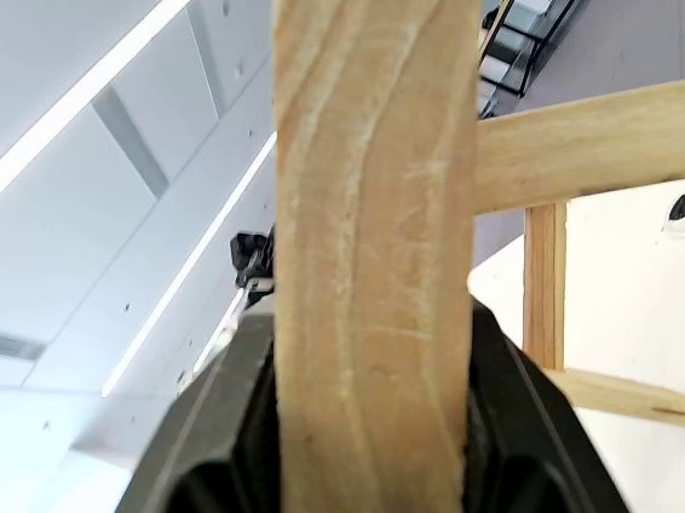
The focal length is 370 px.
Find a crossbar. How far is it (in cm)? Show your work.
Position in the image: (617, 137)
Edges: (615, 93), (632, 187)
Span in pixels = √((632 − 615)² + (187 − 93)²) = 96 px
Real span ≈ 2.5 cm
Depth = focal length × real span / span in pixels = 370 × 2.5 / 96 = 9.6 cm
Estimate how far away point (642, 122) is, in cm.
9.3
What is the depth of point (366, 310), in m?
0.060
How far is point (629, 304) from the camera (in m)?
0.358
